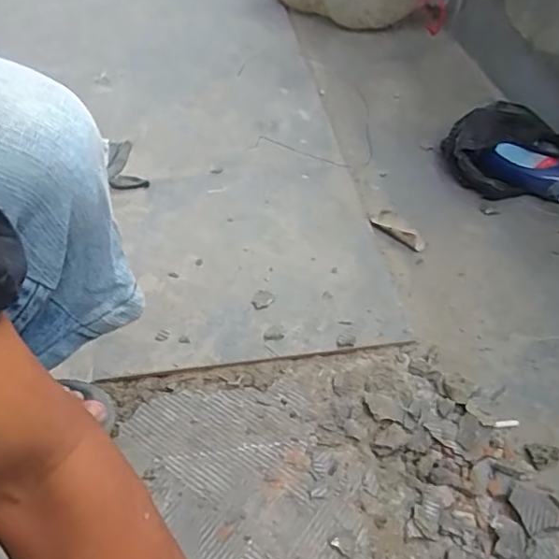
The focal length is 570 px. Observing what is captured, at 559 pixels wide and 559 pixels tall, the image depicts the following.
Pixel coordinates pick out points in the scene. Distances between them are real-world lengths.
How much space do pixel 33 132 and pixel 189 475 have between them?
42.7cm

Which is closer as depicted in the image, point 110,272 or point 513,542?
point 110,272

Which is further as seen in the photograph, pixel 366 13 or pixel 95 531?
pixel 366 13

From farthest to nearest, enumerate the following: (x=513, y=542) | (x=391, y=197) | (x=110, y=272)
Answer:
(x=391, y=197), (x=513, y=542), (x=110, y=272)

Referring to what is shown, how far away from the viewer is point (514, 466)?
2.027ft

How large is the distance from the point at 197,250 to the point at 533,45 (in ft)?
2.501

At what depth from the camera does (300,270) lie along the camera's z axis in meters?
0.799

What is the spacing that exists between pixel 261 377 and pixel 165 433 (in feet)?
0.418

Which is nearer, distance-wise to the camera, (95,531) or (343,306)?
(95,531)

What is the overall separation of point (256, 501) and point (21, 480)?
1.095 feet

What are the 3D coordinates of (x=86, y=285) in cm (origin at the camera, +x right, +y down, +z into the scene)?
(-11.7, 0.4, 35.4)

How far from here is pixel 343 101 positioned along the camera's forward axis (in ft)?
3.871

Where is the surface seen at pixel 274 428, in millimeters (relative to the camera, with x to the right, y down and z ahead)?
(-5, 167, 638)

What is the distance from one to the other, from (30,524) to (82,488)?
32 mm

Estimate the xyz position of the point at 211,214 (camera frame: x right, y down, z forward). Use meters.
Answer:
(-0.104, -0.100, 0.893)

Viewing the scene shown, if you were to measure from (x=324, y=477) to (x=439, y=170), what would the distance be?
630 mm

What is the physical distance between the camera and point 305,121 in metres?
1.092

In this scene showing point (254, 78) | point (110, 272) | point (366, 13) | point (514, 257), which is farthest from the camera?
point (366, 13)

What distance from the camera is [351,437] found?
63.1 cm

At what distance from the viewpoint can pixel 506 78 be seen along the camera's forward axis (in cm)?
133.8

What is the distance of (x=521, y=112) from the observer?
0.986 meters

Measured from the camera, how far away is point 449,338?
2.448 ft

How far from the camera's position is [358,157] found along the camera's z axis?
3.477ft
